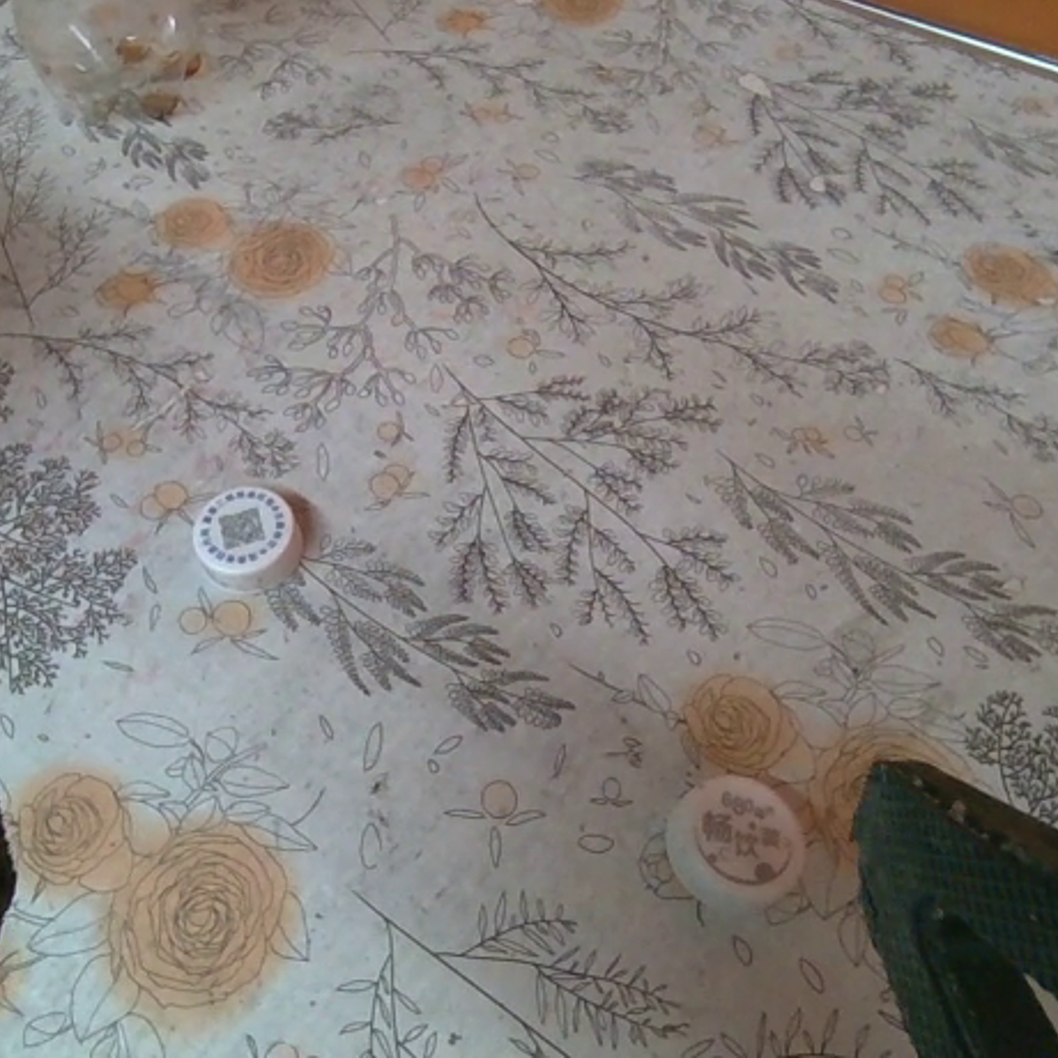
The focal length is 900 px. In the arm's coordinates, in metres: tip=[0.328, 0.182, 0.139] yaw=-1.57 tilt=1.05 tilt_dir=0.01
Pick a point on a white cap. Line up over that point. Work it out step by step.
White cap: at (244, 530)
Going straight down, the gripper lands at: (441, 966)
Gap right in the image ≈ -0.053 m
Gap up in the image ≈ 0.110 m
Image right, in the arm's axes = (cos(yaw), sin(yaw)) = (cos(-1.57), sin(-1.57)) = (0.001, -1.000)
Image up, in the arm's axes = (-sin(yaw), cos(yaw)) = (1.000, 0.001)
Move = gap right × image right + gap up × image up = -0.053 × (0.001, -1.000) + 0.110 × (1.000, 0.001) = (0.110, 0.053) m
Goal = tip + move = (0.328, 0.182) + (0.110, 0.053) = (0.438, 0.235) m
Distance to move = √(0.110² + 0.053²) = 0.122 m
Lined up already (within 0.02 m)? 0.122 ≥ 0.02, so no
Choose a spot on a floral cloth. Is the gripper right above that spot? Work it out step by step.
Floral cloth: at (670, 320)
Going straight down, the gripper lands at: (441, 966)
Gap right in the image ≈ 0.082 m
Gap up in the image ≈ 0.195 m
Image right, in the arm's axes = (cos(yaw), sin(yaw)) = (cos(-1.57), sin(-1.57)) = (0.001, -1.000)
Image up, in the arm's axes = (-sin(yaw), cos(yaw)) = (1.000, 0.001)
Move = gap right × image right + gap up × image up = 0.082 × (0.001, -1.000) + 0.195 × (1.000, 0.001) = (0.195, -0.082) m
Goal = tip + move = (0.328, 0.182) + (0.195, -0.082) = (0.523, 0.100) m
Distance to move = √(0.195² + (-0.082)²) = 0.212 m
Lined up (within 0.02 m)? 0.212 ≥ 0.02, so no
